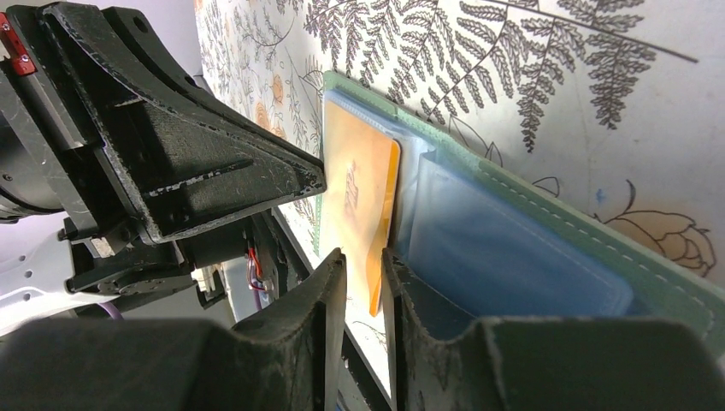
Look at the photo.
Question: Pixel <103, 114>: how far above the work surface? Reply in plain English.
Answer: Its height is 0.093 m.

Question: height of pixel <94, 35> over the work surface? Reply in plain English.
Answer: It's 0.089 m up.

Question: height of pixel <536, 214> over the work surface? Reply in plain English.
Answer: It's 0.000 m up.

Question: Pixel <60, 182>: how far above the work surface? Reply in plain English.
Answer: It's 0.114 m up.

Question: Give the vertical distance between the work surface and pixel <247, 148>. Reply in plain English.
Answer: Its height is 0.042 m.

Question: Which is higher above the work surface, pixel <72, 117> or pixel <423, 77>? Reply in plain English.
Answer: It's pixel <72, 117>.

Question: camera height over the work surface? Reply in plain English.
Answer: It's 0.079 m up.

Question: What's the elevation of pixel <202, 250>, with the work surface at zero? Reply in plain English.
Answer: Its height is 0.059 m.

